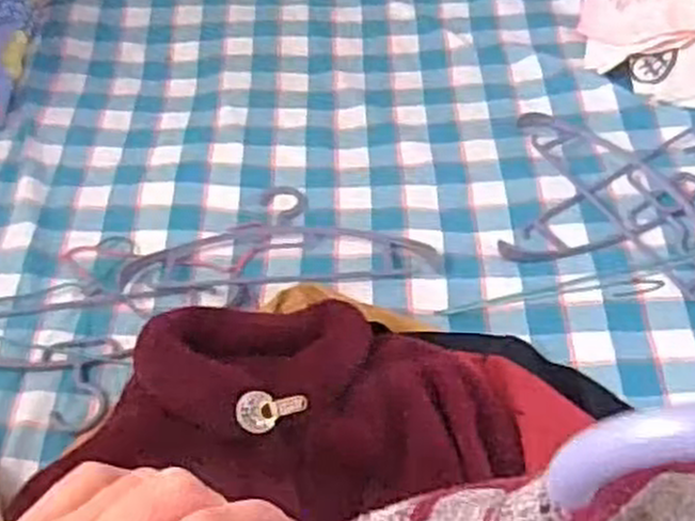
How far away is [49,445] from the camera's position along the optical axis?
929mm

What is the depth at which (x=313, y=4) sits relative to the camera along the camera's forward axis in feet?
4.697

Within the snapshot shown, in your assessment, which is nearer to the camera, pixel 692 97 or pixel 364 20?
pixel 692 97

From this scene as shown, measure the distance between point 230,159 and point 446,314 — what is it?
1.325 ft

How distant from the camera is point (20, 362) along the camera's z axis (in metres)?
0.995

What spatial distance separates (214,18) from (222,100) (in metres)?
0.220

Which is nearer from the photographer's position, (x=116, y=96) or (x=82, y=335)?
(x=82, y=335)

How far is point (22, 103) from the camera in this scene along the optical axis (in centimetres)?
129.0

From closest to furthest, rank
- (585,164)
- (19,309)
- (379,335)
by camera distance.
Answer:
(379,335) → (19,309) → (585,164)

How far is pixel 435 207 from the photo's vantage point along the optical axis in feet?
3.699

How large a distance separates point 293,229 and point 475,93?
1.212ft

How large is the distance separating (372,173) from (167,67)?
0.411m

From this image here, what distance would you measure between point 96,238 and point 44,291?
10.1 centimetres

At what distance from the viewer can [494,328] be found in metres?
1.002

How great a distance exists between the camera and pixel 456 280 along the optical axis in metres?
1.042

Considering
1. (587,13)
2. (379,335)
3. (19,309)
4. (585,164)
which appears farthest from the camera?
(587,13)

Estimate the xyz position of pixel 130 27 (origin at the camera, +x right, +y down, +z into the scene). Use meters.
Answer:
(-0.364, -0.391, 1.428)

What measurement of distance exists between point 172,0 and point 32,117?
14.23 inches

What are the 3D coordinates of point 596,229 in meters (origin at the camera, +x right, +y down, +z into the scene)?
(0.312, -0.040, 1.080)

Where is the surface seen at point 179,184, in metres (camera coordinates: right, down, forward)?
(-0.231, -0.105, 1.173)

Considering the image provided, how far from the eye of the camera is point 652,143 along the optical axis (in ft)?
3.801

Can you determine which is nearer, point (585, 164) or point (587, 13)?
point (585, 164)

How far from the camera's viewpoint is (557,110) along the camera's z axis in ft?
4.020
